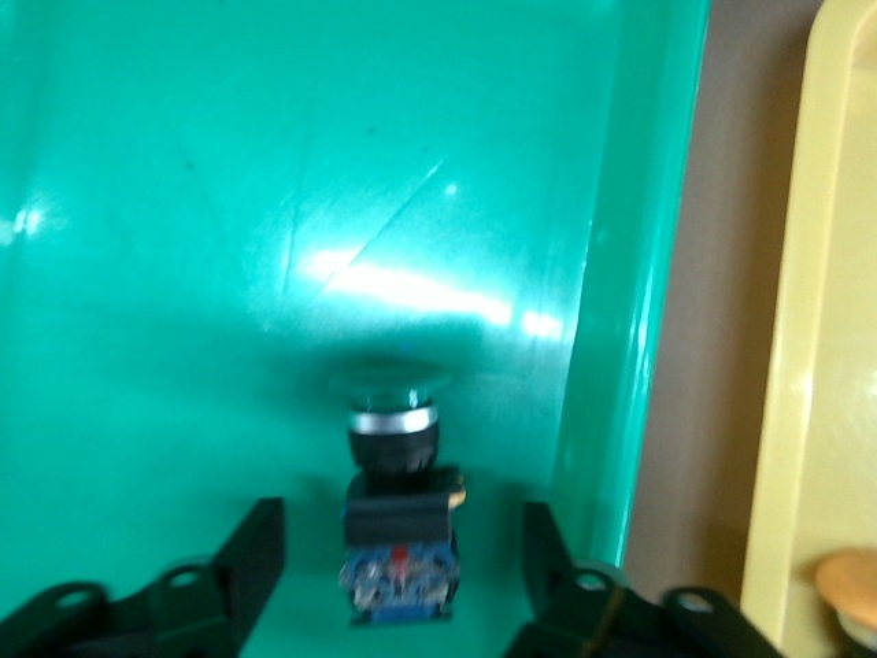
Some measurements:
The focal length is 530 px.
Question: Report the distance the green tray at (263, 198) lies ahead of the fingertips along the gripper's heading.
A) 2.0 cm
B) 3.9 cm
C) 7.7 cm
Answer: B

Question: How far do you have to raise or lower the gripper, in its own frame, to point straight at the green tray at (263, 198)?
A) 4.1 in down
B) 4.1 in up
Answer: B

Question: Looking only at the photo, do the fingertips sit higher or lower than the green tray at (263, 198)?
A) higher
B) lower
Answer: B

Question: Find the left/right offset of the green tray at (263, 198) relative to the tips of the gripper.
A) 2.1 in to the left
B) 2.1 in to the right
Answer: A

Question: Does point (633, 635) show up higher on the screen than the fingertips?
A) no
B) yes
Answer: A

